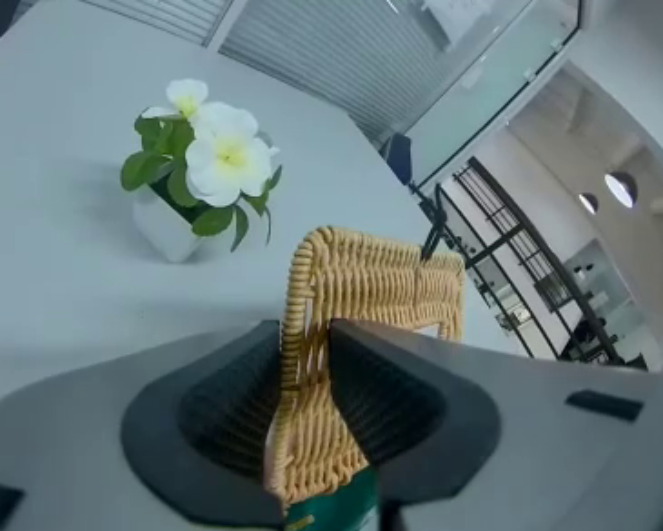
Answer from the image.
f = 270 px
What's the distance to the spot at column 407, row 117 from the camera position?

Somewhere near 122.6 centimetres.

Which of the spot at column 409, row 306 and the spot at column 91, row 230 is at the front, depth-wise?

The spot at column 409, row 306 is nearer.

For this photo, is the spot at column 77, row 4 or the spot at column 269, row 24 closer to the camera?

The spot at column 77, row 4 is closer to the camera.

